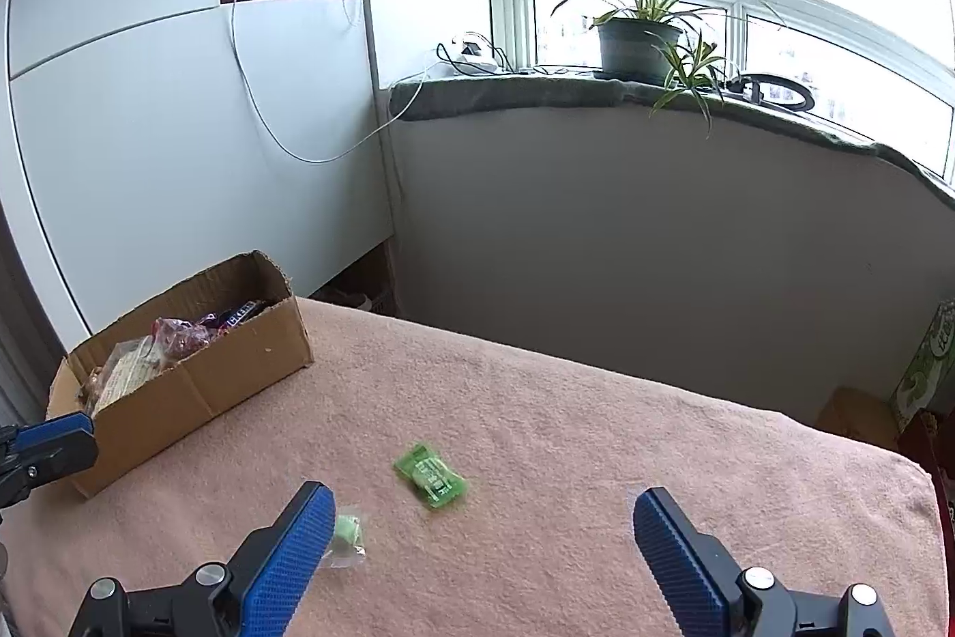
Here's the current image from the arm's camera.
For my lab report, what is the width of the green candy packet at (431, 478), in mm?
That'd be about 26 mm.
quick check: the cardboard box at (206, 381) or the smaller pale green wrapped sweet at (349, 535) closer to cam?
The smaller pale green wrapped sweet is closer to the camera.
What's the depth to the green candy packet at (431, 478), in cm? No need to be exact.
The green candy packet at (431, 478) sits about 24 cm away.
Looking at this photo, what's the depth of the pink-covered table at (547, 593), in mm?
That's 190 mm.
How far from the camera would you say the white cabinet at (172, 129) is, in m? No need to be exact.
About 0.35 m from the camera.
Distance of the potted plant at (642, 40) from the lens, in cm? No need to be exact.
47 cm, roughly.
